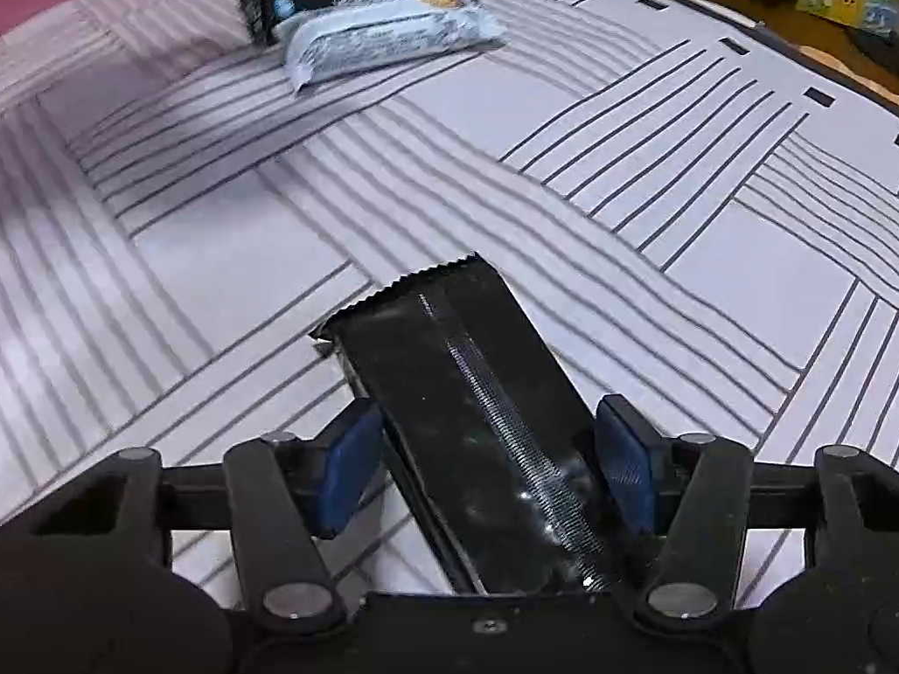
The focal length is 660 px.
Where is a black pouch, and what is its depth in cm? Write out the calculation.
Position in the image: (491, 438)
Edge pixels: (400, 490), (576, 393)
Size in pixels = √((576 - 400)² + (490 - 393)²) = 201 px
Actual size ≈ 4.4 cm
Depth = focal length · actual size / size in pixels = 660 · 4.4 / 201 = 14.4 cm
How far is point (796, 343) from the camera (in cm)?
19.8
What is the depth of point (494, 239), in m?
0.217
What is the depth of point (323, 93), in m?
0.262
